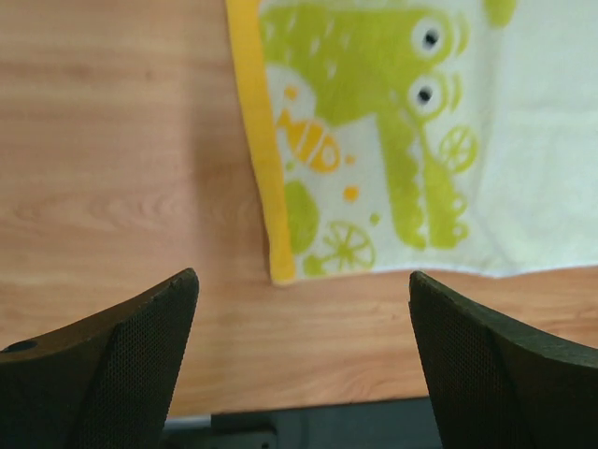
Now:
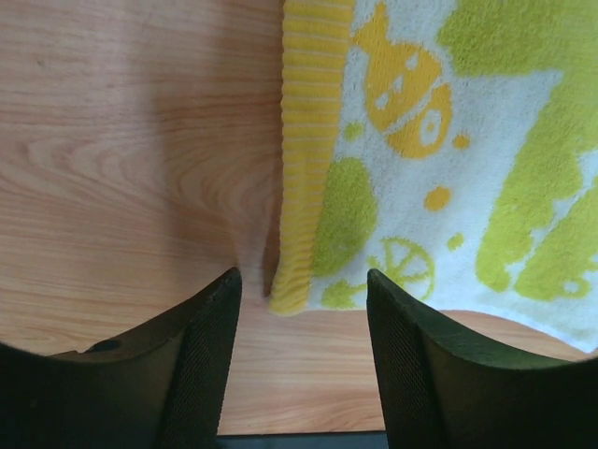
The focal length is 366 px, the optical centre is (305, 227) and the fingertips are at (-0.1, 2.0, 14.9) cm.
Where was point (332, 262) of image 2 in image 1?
[302, 244]
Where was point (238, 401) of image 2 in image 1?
[270, 371]
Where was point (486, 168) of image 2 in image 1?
[370, 171]
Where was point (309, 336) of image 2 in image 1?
[306, 305]
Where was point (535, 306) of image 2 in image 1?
[450, 254]
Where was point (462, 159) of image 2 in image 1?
[354, 169]
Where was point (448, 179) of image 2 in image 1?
[352, 181]
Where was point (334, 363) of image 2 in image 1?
[333, 328]
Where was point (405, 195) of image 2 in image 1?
[330, 195]
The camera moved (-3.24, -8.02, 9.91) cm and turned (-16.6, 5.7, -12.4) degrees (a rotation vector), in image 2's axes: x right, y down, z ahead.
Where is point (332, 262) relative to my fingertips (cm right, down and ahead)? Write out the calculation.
In image 1: (302, 244)
Lens distortion: small
With the camera's turn undone = (302, 244) rotated by (16.6, -5.7, 12.4) degrees = (273, 132)
Parallax in y = 132 − 262 = -130 px
Pixels from centre = 132 − 227 = -95 px
Depth = (focal length × move down − pixels from centre × move ahead) ÷ parallax = (366 × (-8.02) − (-95) × 9.91) ÷ (-130) = (-2935.32 − (-941.45)) ÷ (-130) = -1993.87 ÷ (-130) = 15.3 cm
Right of the camera = (x − centre x) × depth ÷ focal length = (332 − 305) × 15.3 ÷ 366 = 1.1 cm
Down from the camera = (y − centre y) × depth ÷ focal length = (262 − 227) × 15.3 ÷ 366 = 1.5 cm
From the fingertips = (right, down, depth) − fingertips = (1.1, 1.5, 15.3) − (-0.1, 2.0, 14.9) = (1.2, -0.5, 0.4) cm
Between the fingers? maybe
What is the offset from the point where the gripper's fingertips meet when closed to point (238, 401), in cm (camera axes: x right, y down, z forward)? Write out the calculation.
In image 1: (270, 371)
Lens distortion: small
With the camera's turn undone = (270, 371) rotated by (16.6, -5.7, 12.4) degrees = (218, 246)
Parallax in y = 246 − 401 = -155 px
Pixels from centre = 246 − 227 = 19 px
Depth = (focal length × move down − pixels from centre × move ahead) ÷ parallax = (366 × (-8.02) − 19 × 9.91) ÷ (-155) = (-2935.32 − 188.29) ÷ (-155) = -3123.61 ÷ (-155) = 20.2 cm
Right of the camera = (x − centre x) × depth ÷ focal length = (238 − 305) × 20.2 ÷ 366 = -3.7 cm
Down from the camera = (y − centre y) × depth ÷ focal length = (401 − 227) × 20.2 ÷ 366 = 9.6 cm
From the fingertips = (right, down, depth) − fingertips = (-3.7, 9.6, 20.2) − (-0.1, 2.0, 14.9) = (-3.6, 7.6, 5.3) cm
Between the fingers? no
